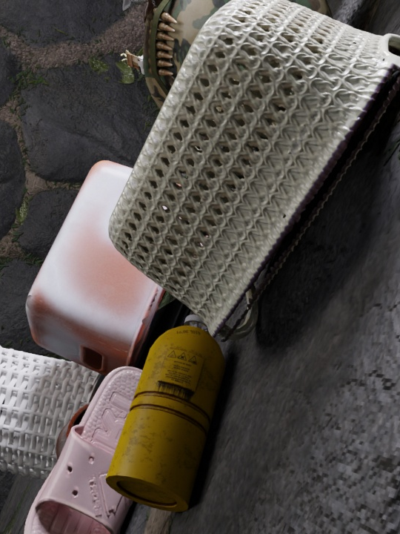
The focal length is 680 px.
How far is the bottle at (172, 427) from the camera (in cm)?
58.1
